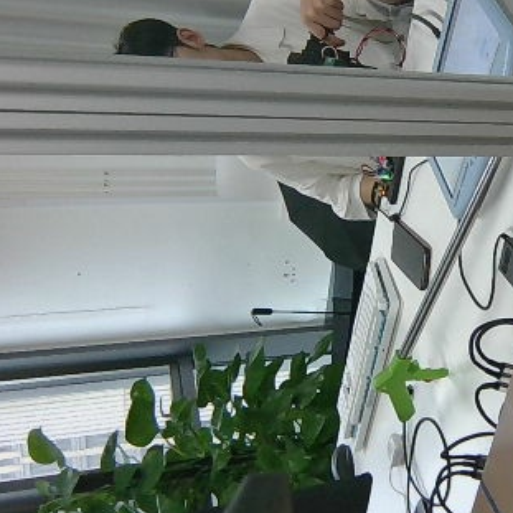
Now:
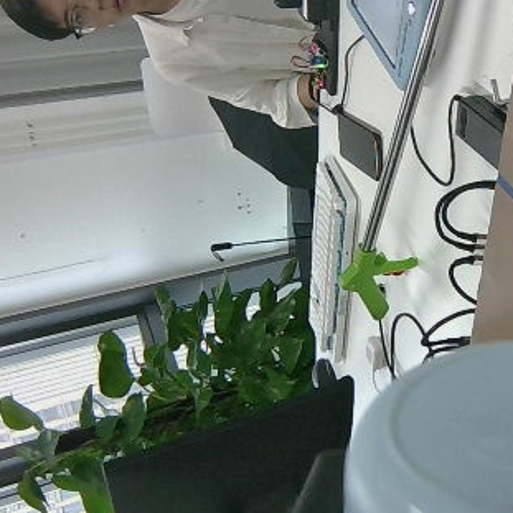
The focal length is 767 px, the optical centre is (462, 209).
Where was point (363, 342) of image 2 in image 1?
[386, 437]
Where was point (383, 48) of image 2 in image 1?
[444, 177]
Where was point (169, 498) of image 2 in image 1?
out of view
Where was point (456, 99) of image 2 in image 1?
[502, 237]
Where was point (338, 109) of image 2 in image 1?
[395, 218]
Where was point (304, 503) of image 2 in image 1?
on the gripper
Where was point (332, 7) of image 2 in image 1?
hidden
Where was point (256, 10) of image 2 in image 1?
hidden
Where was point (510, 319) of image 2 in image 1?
out of view
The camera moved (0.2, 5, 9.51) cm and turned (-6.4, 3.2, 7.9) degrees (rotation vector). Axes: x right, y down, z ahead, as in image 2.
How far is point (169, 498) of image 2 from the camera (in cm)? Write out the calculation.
Same point in image 1: out of view, so can't triangulate
Estimated depth ~ 94.0 cm
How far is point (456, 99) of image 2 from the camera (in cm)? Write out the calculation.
Same point in image 1: (502, 237)
Lens distortion: small
Corrected for the turn = (502, 237) rotated by (6.4, -3.2, -7.9) degrees = (457, 149)
Disparity in y = 149 - 99 = 50 px
Pixels from centre = 149 - 209 = -60 px
Depth = (focal length * move down - pixels from centre * move ahead) / disparity = (767 * 5 - (-60) * 9.51) / 50 = (3835 - (-570.6)) / 50 = 4405.6 / 50 = 88.1 cm
